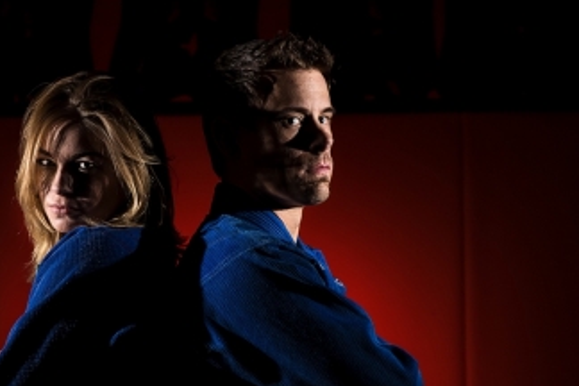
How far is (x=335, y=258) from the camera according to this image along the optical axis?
2.40 metres

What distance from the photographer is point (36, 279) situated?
1.82 m

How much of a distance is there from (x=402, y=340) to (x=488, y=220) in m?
0.34

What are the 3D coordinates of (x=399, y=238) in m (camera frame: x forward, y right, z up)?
(2.41, 0.26, -0.11)

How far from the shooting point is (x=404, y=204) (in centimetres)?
241

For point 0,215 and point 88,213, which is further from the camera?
point 0,215

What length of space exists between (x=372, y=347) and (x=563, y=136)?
95 centimetres

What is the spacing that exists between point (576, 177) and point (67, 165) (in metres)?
1.21

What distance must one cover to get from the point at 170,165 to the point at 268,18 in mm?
445

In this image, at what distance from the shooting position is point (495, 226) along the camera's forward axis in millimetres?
2416

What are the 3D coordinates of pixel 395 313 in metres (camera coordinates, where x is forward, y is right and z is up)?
(2.38, 0.25, -0.28)

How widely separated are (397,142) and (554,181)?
37cm

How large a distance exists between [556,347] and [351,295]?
49cm

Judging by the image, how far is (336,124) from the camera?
241cm

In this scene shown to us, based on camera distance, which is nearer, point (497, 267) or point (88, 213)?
point (88, 213)

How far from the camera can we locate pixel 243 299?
1732 mm

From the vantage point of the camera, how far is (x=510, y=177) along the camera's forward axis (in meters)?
2.43

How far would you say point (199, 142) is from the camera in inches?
93.7

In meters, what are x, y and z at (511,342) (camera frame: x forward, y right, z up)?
(2.40, 0.52, -0.35)

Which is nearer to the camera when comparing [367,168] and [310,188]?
[310,188]

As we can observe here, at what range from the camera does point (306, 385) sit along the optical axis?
168 centimetres
